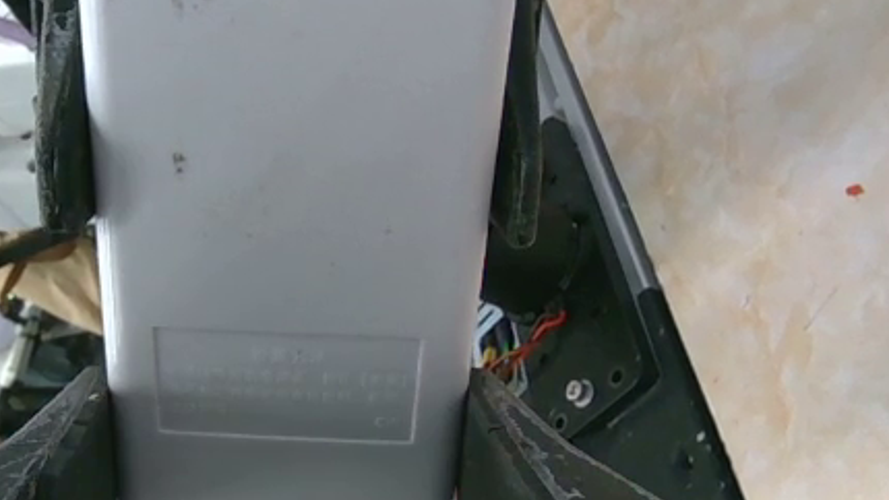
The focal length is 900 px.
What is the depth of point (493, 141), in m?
0.118
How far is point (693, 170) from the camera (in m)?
0.417
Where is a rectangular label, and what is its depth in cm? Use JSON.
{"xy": [288, 385], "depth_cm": 13.1}
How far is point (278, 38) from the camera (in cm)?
11.2
